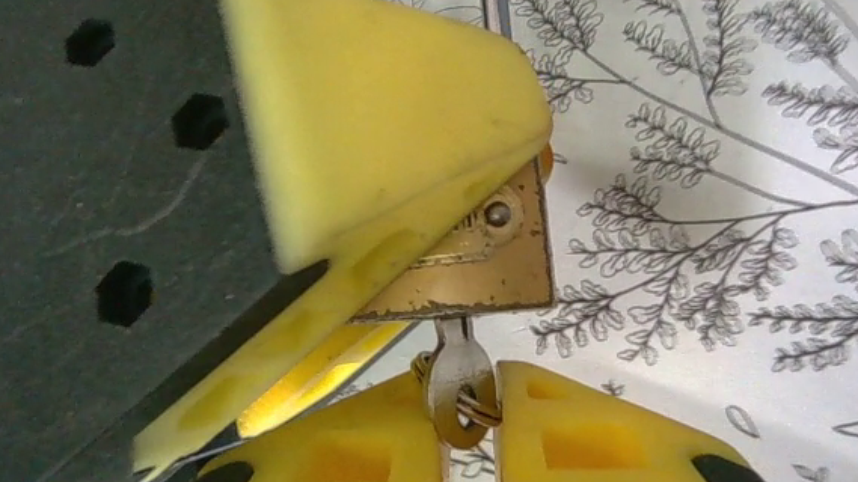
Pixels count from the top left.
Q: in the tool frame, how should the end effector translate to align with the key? left 0.002 metres and up 0.016 metres
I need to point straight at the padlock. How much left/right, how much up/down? right 0.001 metres and up 0.031 metres
